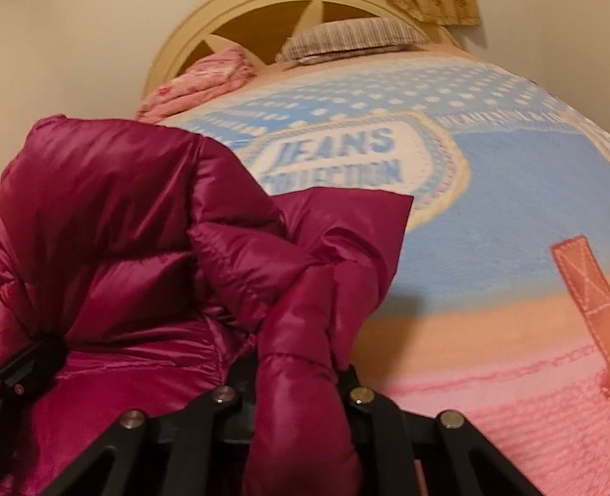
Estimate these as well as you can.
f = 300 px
The distance from the camera to the point at (248, 79) is 1198 mm.
Taking the point at (253, 370) as the reference, the point at (406, 104) is farther away by 391 mm.
The point at (411, 257) sits 217 mm from the camera.
The estimated distance from the point at (253, 370) to the point at (406, 104) is 529 mm.
Along the camera's viewing axis, the point at (315, 213) is 124 mm out.
Between the point at (401, 302) and the point at (225, 290), the one lying at greater depth is the point at (401, 302).
Between the point at (225, 290) and the point at (248, 79), the distance is 1375 mm.
